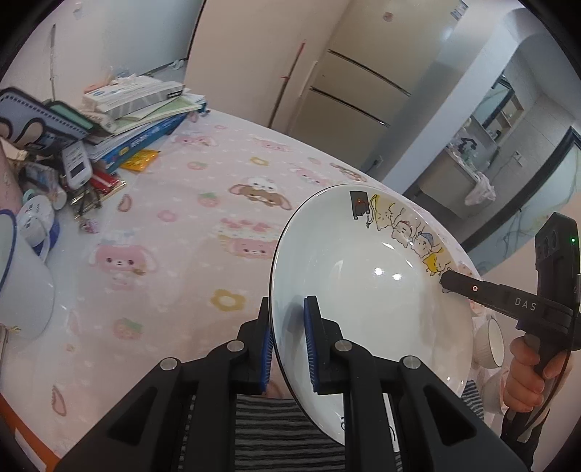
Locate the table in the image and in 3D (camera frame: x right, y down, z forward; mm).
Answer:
(174, 225), at (-144, -24, 252)

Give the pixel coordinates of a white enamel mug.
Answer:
(22, 275)

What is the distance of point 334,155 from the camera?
1.315 metres

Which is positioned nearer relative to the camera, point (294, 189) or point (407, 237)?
point (407, 237)

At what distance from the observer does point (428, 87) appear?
108.3 centimetres

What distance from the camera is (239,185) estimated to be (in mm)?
335

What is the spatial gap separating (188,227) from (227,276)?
3.21 inches

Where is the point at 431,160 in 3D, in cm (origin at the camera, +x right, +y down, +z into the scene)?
(104.0, -62.2, 131.8)

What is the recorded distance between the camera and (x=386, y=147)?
1.537m

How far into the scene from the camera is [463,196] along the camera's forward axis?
1.489m

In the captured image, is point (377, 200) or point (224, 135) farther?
point (224, 135)

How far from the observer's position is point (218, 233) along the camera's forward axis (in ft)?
0.891

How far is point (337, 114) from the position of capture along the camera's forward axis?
1088mm

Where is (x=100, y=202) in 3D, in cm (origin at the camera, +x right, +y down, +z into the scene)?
(-25.7, -5.7, 21.7)

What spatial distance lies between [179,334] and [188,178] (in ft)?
0.742

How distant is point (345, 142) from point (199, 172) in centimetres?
115.1

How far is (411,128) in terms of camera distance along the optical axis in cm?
126.4

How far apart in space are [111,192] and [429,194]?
1960 mm

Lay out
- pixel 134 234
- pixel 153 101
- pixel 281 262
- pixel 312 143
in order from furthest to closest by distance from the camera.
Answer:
pixel 312 143 → pixel 153 101 → pixel 134 234 → pixel 281 262
